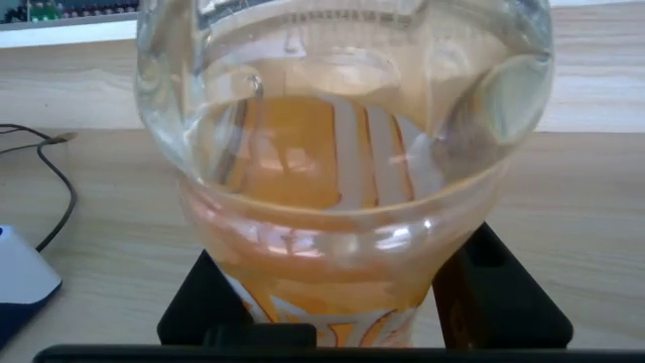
less depth (the surface at 568,247 vs the surface at 543,125)	The surface at 568,247
lens-to-surface at 55,282 distance	25.5 centimetres
viewer distance to the surface at 142,142	49.7 centimetres
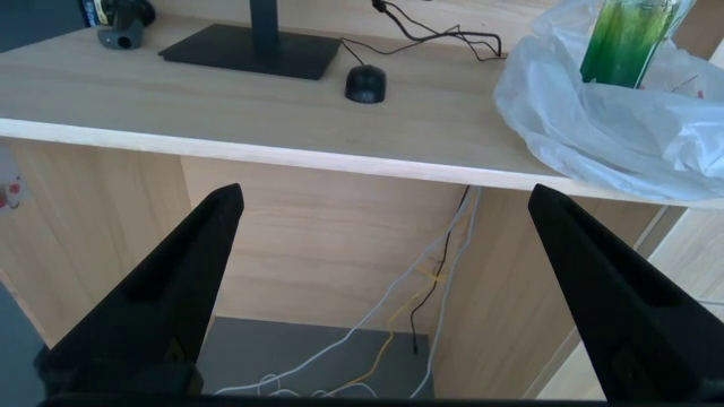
less depth (the surface at 264,287 vs the surface at 626,76)	The surface at 626,76
lens-to-surface at 588,171 distance	31.0 centimetres
viewer distance to the surface at 359,314	115.9 centimetres
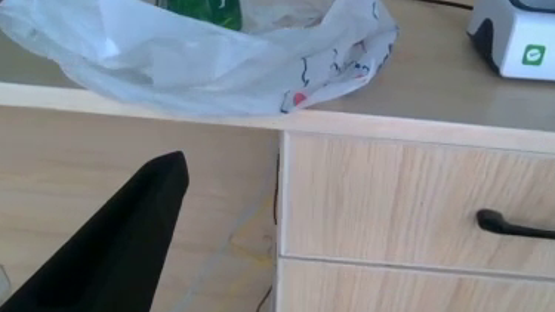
less depth (the surface at 159,65 vs the surface at 456,67)	The surface at 159,65
lens-to-surface at 490,289 distance	43.0 centimetres
viewer distance to the surface at 536,190	36.3 centimetres
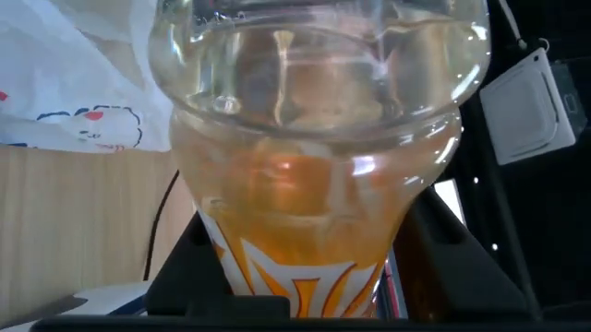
less depth (the surface at 34,258 vs the surface at 38,101)	The surface at 38,101
lens-to-surface at 135,262 distance	30.2 centimetres
viewer distance to the surface at 133,130	21.4 centimetres
